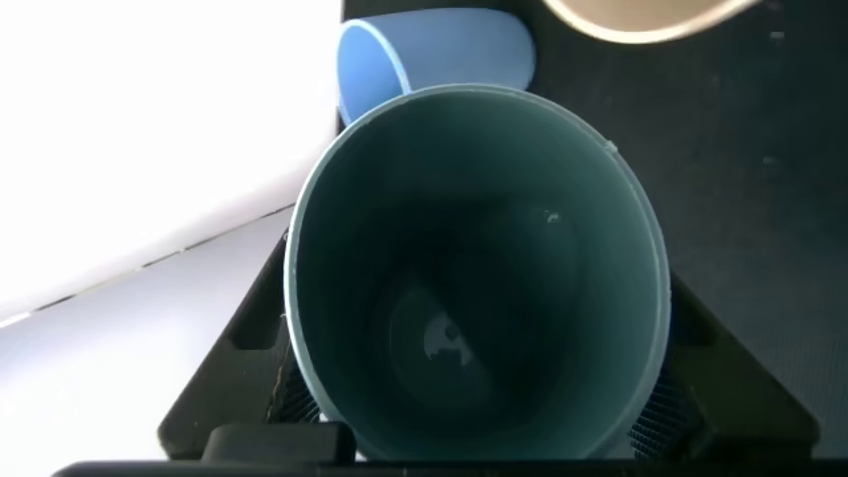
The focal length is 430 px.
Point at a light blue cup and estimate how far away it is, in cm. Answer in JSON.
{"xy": [411, 51], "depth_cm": 20.3}
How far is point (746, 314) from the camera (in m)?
0.208
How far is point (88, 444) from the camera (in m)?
0.481
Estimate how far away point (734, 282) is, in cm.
20.7
